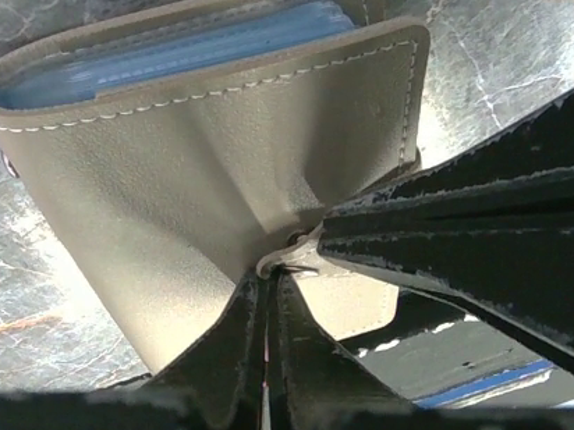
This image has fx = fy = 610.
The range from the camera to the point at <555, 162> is 7 cm.
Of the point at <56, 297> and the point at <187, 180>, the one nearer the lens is the point at <187, 180>.
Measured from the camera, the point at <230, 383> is 8 cm away.
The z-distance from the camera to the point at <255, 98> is 11 cm.
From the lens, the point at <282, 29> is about 11 cm away.
